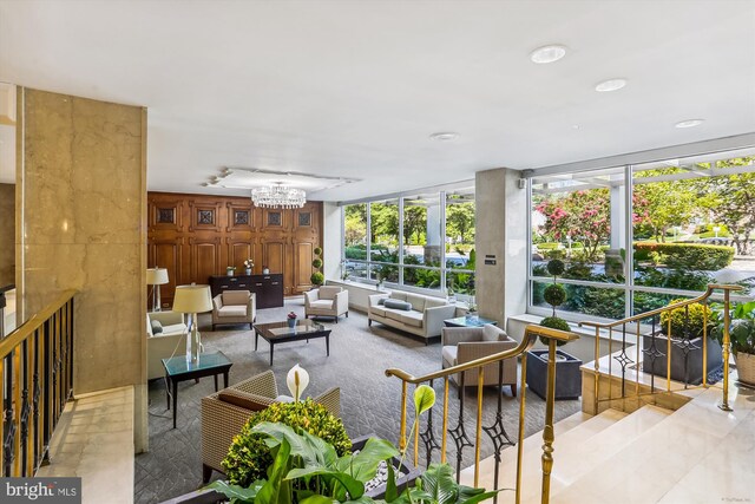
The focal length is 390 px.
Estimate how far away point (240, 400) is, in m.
2.664
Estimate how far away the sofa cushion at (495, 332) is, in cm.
467.6
